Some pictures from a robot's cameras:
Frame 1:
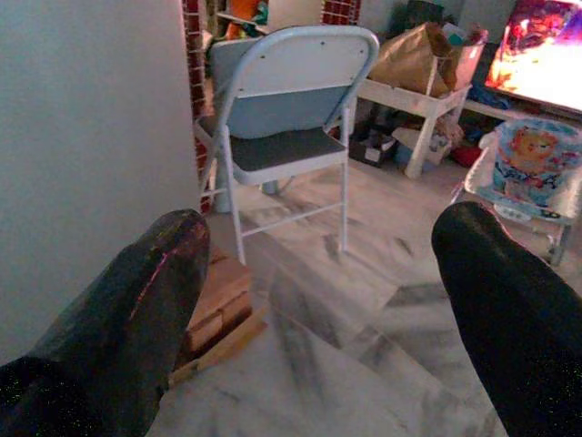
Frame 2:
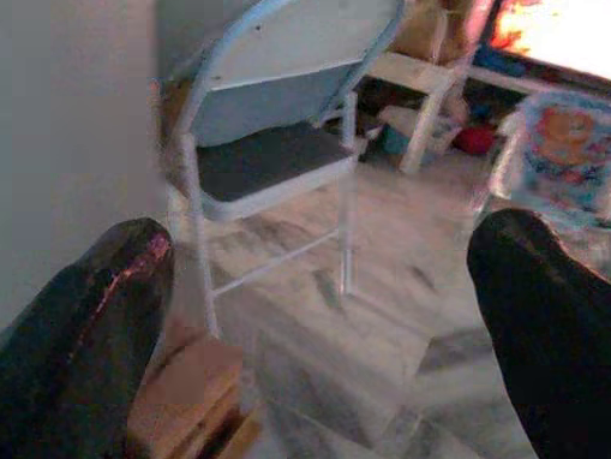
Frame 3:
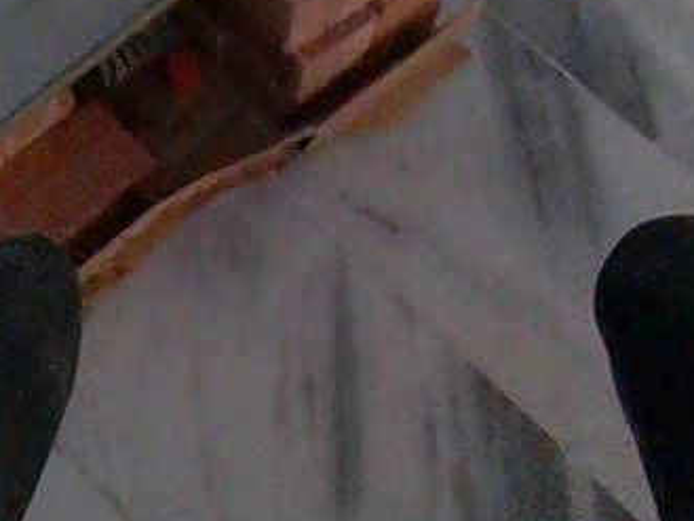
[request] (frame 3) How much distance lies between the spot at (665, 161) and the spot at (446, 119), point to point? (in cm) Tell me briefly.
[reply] 22.7 cm
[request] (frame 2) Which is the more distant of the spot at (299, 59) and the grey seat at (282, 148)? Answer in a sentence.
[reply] It would be the grey seat at (282, 148).
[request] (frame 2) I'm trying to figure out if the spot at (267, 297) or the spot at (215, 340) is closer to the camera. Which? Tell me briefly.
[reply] Going with the spot at (215, 340).
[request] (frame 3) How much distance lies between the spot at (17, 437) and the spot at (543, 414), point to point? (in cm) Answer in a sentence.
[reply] They're about 72.9 cm apart.
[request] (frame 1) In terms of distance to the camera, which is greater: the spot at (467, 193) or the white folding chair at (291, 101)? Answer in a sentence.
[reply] The spot at (467, 193) lies farther out.
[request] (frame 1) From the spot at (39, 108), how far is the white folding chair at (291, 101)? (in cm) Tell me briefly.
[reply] ~62.4 cm
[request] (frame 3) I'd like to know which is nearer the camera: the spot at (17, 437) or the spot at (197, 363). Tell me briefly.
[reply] The spot at (17, 437), it seems.
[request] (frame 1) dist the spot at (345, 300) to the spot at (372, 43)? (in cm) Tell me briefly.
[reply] About 71.9 cm, straight-line.
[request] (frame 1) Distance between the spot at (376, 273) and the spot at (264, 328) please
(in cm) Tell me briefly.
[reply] Roughly 43.3 cm.
